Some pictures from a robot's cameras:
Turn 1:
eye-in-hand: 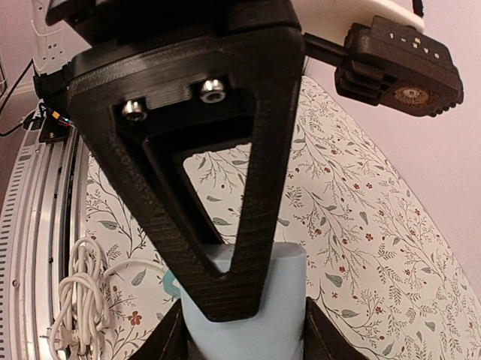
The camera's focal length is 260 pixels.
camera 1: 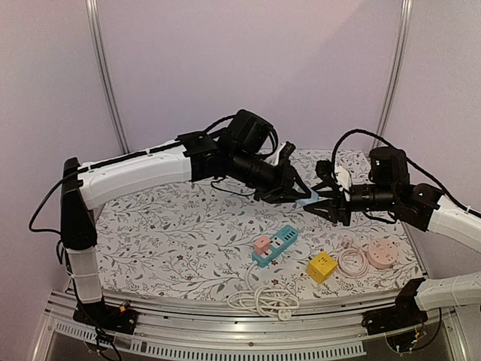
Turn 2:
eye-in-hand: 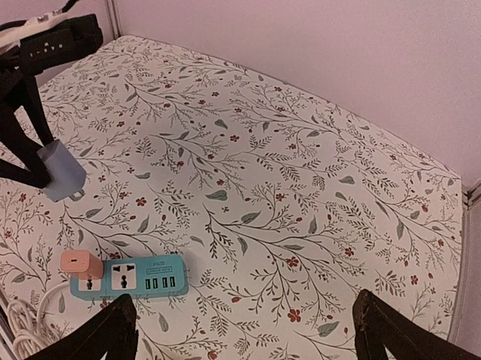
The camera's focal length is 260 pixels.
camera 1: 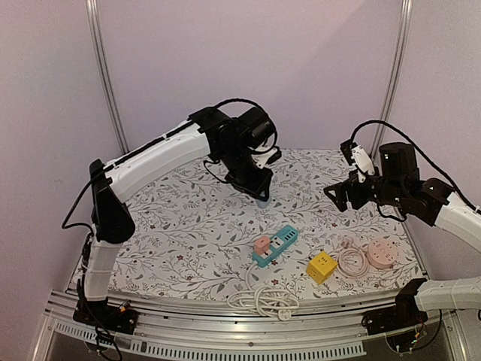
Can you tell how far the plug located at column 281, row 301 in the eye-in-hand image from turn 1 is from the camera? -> 7.1cm
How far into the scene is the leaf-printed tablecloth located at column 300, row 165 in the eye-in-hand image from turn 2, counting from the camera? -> 44.0cm
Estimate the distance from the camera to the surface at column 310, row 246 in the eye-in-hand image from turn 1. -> 40.0cm
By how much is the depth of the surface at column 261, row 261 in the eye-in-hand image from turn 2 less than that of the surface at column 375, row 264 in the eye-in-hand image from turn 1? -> 5.8cm
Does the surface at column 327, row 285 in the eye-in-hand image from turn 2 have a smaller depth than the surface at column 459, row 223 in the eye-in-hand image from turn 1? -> yes
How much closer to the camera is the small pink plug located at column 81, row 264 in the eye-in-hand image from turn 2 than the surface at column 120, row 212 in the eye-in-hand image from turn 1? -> 12.8cm
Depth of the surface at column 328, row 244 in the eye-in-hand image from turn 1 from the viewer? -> 40.9cm
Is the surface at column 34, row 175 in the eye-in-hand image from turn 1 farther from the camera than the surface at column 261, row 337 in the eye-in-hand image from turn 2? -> yes
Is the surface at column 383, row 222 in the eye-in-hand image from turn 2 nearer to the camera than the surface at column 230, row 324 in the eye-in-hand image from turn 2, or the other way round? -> the surface at column 230, row 324 in the eye-in-hand image from turn 2
